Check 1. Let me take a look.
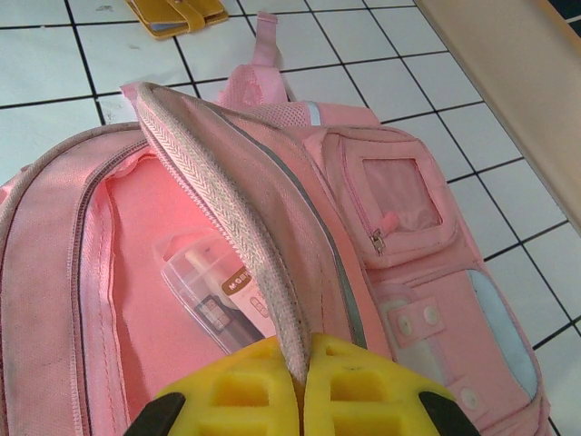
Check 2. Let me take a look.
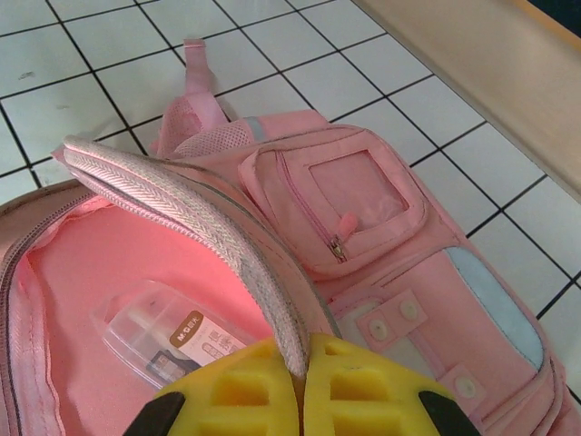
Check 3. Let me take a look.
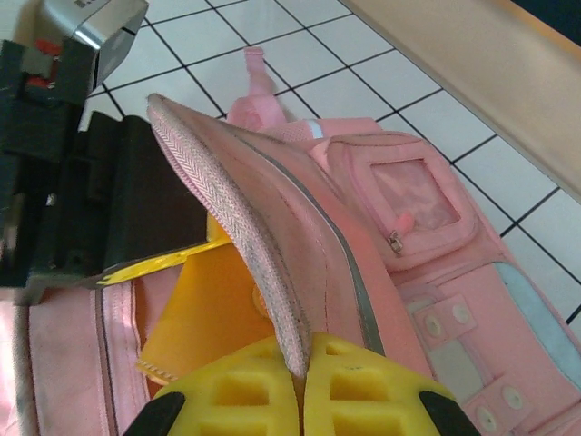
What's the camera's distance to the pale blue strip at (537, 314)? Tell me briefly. It's 12.2 inches away.
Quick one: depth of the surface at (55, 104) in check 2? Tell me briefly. Maybe 15.2 inches.
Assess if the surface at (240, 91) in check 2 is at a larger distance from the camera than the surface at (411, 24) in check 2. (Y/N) N.
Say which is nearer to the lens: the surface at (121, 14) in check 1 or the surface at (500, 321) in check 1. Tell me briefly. The surface at (500, 321) in check 1 is closest.
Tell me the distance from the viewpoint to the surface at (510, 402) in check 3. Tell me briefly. 10.6 inches or so.
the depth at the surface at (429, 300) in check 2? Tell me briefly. It's about 11.5 inches away.
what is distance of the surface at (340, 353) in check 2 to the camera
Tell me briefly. About 3.1 inches.
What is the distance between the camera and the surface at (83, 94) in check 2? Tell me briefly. The camera is 15.7 inches from the surface at (83, 94) in check 2.
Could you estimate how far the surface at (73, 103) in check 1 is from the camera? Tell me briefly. 13.7 inches from the camera.
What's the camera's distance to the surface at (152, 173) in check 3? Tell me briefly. Around 5.3 inches.
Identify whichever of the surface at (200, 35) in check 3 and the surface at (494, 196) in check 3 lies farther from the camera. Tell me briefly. The surface at (200, 35) in check 3 lies farther out.
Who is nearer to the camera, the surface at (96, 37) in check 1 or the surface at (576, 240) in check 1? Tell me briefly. The surface at (96, 37) in check 1 is closest.
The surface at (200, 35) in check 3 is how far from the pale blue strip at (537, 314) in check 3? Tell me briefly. My estimate is 20.3 inches.
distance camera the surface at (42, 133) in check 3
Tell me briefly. 3.8 inches, roughly.
